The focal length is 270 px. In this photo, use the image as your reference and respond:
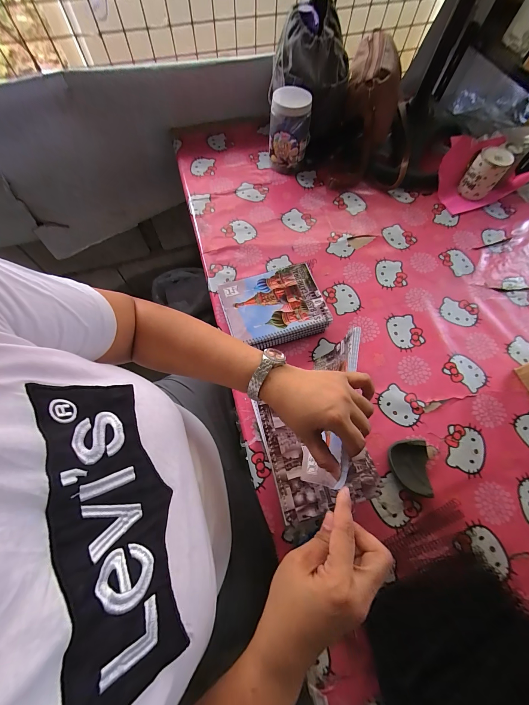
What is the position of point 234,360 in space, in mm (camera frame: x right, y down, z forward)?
(-35, 10, 312)

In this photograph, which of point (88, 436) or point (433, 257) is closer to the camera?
point (88, 436)

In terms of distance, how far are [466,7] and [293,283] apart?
69.1 centimetres

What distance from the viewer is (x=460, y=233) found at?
27.55 inches

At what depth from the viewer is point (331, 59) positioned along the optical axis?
0.660m

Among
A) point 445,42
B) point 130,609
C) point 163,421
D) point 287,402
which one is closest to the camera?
point 130,609

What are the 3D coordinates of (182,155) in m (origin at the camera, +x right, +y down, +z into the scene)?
(-0.240, -0.577, 0.785)

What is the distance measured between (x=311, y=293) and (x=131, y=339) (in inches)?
14.37

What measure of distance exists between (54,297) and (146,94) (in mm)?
824

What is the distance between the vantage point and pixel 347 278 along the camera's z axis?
2.093ft

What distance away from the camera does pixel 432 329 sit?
1.927 feet

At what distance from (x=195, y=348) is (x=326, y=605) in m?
0.266

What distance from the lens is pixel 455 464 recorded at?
1.577 feet

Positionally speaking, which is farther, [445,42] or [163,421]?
[445,42]

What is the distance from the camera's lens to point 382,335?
58.3cm

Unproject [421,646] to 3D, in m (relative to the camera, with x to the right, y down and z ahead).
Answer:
(0.217, 0.407, 0.371)

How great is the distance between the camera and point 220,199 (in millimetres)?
721

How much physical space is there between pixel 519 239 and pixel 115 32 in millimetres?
1088

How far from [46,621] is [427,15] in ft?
4.783

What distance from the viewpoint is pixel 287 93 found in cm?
67.6

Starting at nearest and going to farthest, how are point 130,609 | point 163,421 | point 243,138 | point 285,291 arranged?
1. point 130,609
2. point 163,421
3. point 285,291
4. point 243,138

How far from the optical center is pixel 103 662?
0.156 meters
